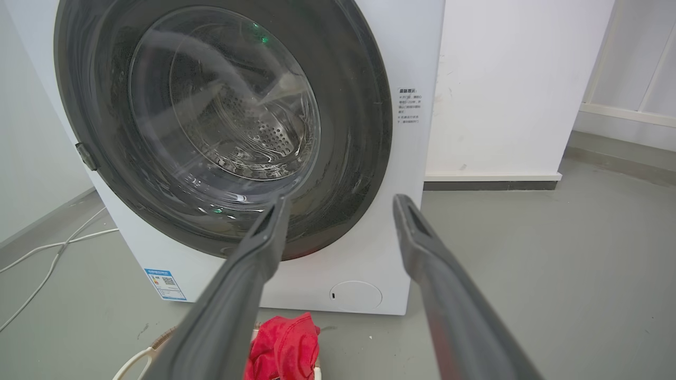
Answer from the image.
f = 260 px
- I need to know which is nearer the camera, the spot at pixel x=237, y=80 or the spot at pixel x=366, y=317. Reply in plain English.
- The spot at pixel x=237, y=80 and the spot at pixel x=366, y=317 differ in depth, and the closer of them is the spot at pixel x=237, y=80.
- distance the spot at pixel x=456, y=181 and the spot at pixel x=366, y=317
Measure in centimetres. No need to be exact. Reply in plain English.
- The estimated distance from the spot at pixel x=366, y=317 to the spot at pixel x=456, y=181 is 65 cm.
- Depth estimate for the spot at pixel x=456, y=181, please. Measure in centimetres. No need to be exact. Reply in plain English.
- The z-distance from the camera to the spot at pixel x=456, y=181 is 101 cm.
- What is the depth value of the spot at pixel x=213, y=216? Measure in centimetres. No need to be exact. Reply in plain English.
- The estimated depth of the spot at pixel x=213, y=216 from the camera is 47 cm.
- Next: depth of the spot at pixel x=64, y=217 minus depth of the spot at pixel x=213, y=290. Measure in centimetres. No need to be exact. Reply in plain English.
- The range offset of the spot at pixel x=64, y=217 beyond the spot at pixel x=213, y=290 is 107 cm.
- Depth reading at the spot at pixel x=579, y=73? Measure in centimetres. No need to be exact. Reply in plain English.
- The spot at pixel x=579, y=73 has a depth from the camera of 75 cm.
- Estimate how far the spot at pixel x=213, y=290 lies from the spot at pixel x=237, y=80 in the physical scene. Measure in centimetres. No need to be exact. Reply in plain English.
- The straight-line distance between the spot at pixel x=237, y=80 and the spot at pixel x=213, y=290 is 41 cm.
